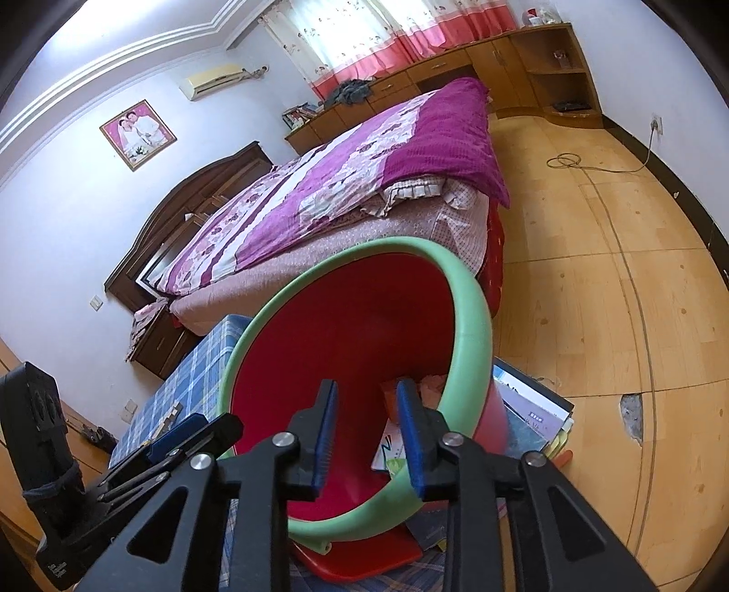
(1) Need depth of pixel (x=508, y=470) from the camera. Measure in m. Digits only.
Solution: 0.066
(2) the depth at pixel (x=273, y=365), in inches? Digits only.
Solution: 11.4
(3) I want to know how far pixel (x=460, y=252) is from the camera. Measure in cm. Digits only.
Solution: 47.7
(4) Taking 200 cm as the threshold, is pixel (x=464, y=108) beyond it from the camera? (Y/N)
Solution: N
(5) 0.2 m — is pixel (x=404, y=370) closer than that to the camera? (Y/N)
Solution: N
